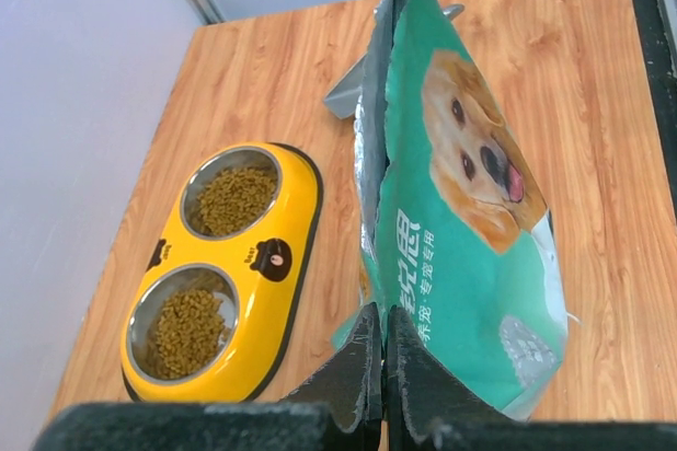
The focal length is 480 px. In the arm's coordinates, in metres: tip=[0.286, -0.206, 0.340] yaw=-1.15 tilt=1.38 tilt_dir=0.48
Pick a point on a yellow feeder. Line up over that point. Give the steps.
Yellow feeder: at (247, 265)
Where the gripper would land: (490, 441)
Error right in the picture ≈ -0.244 m
Error up in the picture ≈ 0.184 m
Picture right, in the arm's axes = (cos(yaw), sin(yaw)) = (cos(-1.15), sin(-1.15)) = (0.408, -0.913)
Picture up, in the arm's axes = (-sin(yaw), cos(yaw)) = (0.913, 0.408)
Move = error right × picture right + error up × picture up = -0.244 × (0.408, -0.913) + 0.184 × (0.913, 0.408) = (0.068, 0.298) m
Target = tip + move = (0.286, -0.206) + (0.068, 0.298) = (0.354, 0.092) m
Distance to move = √(0.068² + 0.298²) = 0.306 m
Already lined up (within 0.02 m)? 0.306 ≥ 0.02, so no
